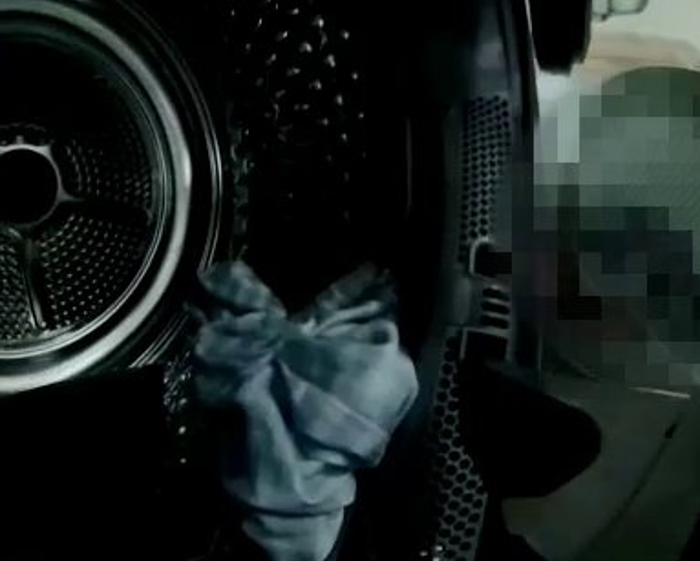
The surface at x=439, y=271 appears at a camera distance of 0.160 meters.
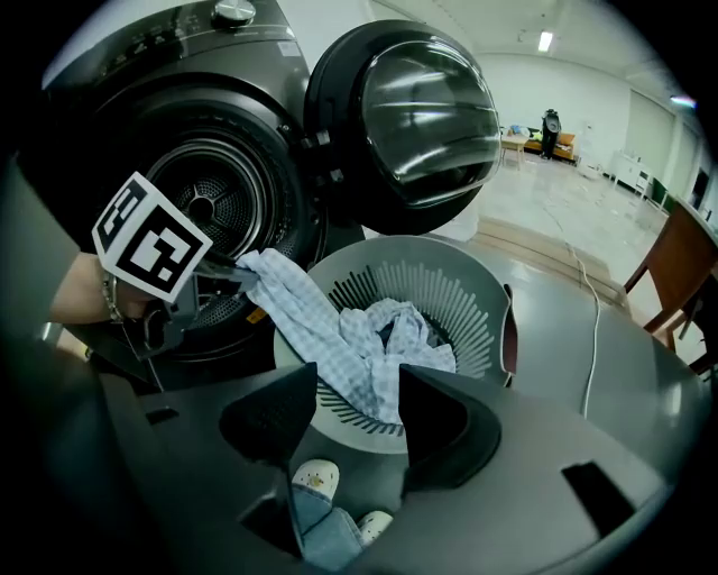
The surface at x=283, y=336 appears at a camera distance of 0.262 meters.
